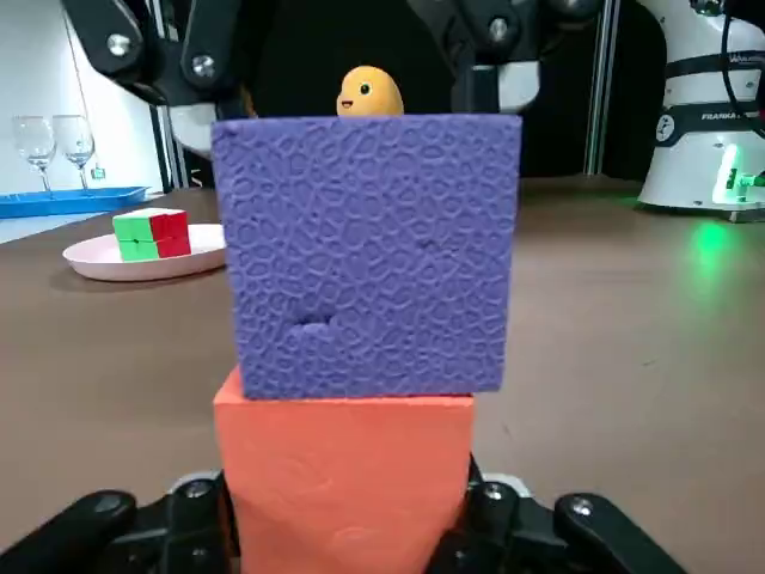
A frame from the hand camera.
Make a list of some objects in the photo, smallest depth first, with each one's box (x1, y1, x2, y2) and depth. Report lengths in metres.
- rubik's cube: [112, 208, 190, 262]; 0.450 m
- pink plate: [62, 224, 225, 281]; 0.479 m
- yellow toy figure: [336, 66, 404, 116]; 0.773 m
- blue tray: [0, 187, 147, 219]; 0.959 m
- wine glass: [12, 116, 56, 193]; 1.030 m
- wine glass: [53, 115, 94, 189]; 1.070 m

